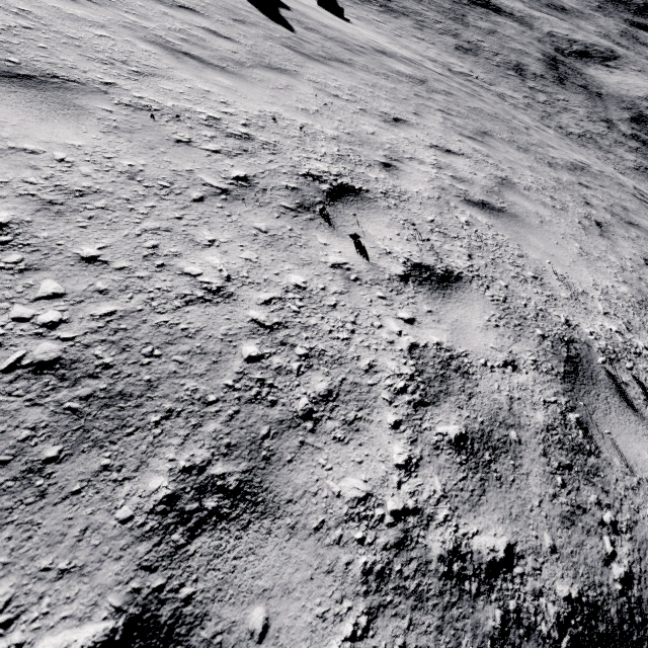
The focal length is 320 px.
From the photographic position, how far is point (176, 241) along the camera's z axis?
1.57 metres

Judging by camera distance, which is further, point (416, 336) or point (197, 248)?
point (416, 336)

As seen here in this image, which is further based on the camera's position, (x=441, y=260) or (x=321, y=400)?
(x=441, y=260)

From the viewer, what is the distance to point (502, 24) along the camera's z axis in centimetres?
4944

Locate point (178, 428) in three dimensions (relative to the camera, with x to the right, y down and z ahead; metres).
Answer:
(-0.47, 0.34, 1.04)

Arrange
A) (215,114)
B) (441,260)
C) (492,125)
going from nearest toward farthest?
(441,260)
(215,114)
(492,125)

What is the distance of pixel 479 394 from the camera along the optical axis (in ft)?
5.46

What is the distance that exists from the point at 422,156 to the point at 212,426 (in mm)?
4869

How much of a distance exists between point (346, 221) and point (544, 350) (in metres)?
1.64

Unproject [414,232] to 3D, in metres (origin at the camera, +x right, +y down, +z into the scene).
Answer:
(0.76, -0.76, 2.70)

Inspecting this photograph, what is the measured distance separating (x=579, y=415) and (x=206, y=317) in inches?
78.8

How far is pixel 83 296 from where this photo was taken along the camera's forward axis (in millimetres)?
1204

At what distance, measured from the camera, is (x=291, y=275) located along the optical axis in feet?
5.66

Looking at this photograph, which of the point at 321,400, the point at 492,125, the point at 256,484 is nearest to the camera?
the point at 256,484

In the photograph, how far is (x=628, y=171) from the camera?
26.4m

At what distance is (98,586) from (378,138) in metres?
5.09

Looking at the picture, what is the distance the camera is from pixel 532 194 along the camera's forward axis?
18.0ft

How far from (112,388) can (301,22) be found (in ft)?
43.1

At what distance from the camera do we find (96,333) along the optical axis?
1135 mm

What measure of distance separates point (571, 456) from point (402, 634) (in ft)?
4.12

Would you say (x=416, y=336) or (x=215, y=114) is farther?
(x=215, y=114)

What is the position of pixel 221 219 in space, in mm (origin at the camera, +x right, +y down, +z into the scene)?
(-579, -590, 1824)

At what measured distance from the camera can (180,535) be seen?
0.87 metres
